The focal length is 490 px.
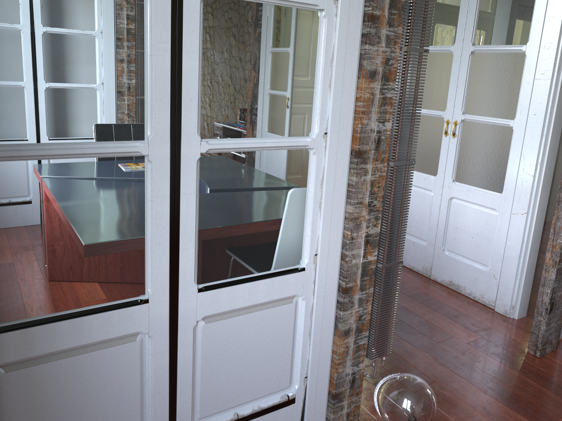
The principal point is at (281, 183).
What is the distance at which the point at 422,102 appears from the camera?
11.3ft

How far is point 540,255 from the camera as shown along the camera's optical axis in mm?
4101

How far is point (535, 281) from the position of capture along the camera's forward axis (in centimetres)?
355

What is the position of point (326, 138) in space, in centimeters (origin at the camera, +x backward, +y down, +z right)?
(-161, -15, 15)

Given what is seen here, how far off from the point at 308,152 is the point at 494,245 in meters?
1.96

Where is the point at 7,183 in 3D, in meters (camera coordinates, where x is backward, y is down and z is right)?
(-1.15, 0.00, -0.64)

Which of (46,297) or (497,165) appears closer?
(46,297)

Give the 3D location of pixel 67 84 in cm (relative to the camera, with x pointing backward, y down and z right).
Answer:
(-117, -24, -51)

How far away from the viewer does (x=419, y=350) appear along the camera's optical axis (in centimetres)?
256

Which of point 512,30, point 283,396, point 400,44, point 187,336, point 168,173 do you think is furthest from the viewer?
point 512,30

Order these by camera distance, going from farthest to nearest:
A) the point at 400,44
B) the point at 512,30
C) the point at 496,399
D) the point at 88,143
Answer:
the point at 512,30 > the point at 496,399 > the point at 400,44 > the point at 88,143

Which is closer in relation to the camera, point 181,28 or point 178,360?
point 181,28

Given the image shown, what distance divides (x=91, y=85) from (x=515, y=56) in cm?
252

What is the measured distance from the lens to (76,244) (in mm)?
1262

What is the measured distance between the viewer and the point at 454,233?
10.8 ft

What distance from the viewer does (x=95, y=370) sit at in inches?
53.8

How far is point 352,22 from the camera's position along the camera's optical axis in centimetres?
155

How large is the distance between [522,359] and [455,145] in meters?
1.36

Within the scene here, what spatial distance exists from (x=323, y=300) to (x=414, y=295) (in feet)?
5.42

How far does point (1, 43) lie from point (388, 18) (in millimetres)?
1133

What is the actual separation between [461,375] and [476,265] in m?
0.98

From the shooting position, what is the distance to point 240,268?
156 cm

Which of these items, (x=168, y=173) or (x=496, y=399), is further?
(x=496, y=399)
